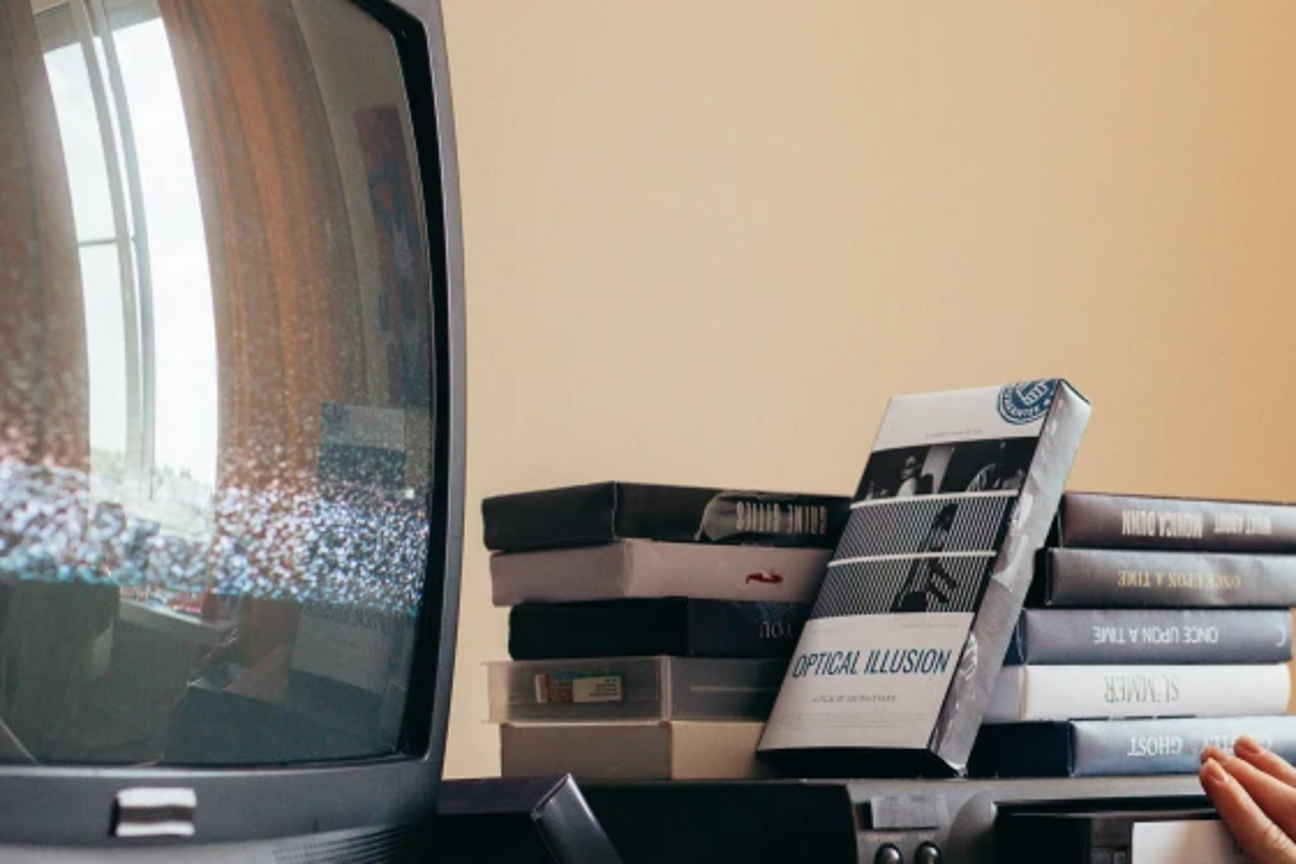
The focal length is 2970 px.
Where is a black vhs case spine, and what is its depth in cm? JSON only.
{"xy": [657, 518], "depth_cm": 140.4}
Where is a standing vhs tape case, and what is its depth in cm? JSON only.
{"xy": [929, 581], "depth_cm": 137.1}
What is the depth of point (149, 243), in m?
1.140
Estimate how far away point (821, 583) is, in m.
1.447
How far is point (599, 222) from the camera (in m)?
1.779
